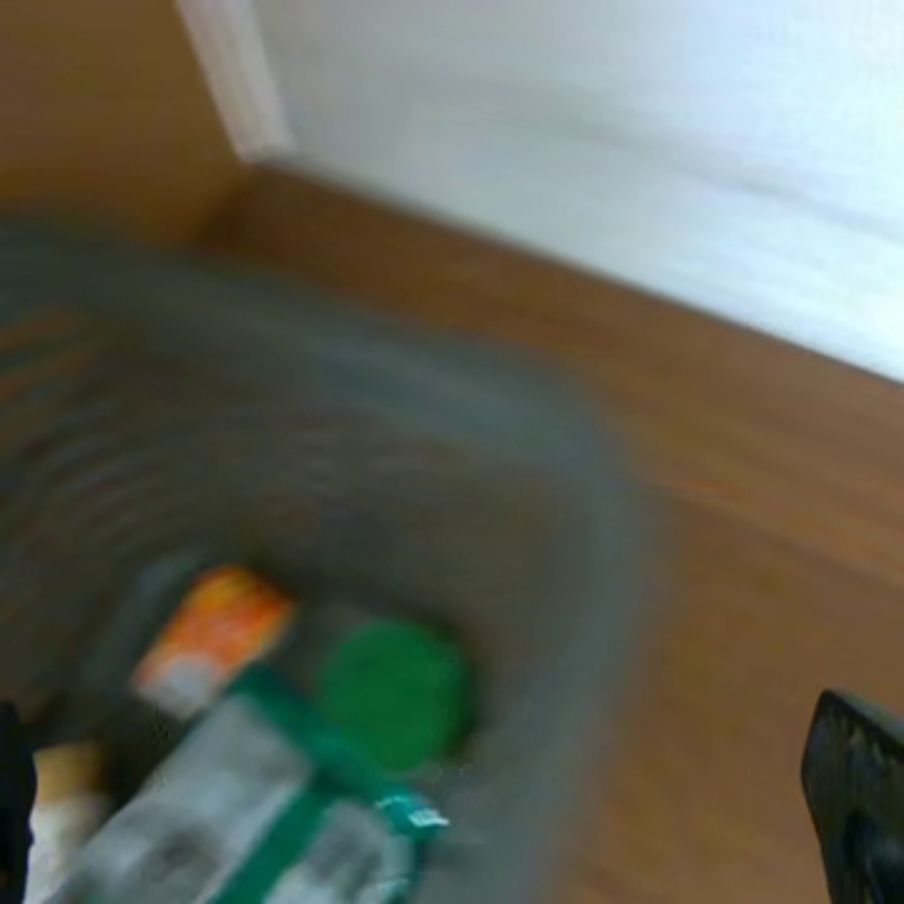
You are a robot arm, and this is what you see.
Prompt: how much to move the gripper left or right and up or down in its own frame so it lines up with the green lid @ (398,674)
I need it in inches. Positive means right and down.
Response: -0.5, 7.5

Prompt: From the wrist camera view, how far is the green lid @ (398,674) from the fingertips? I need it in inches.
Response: 11.7

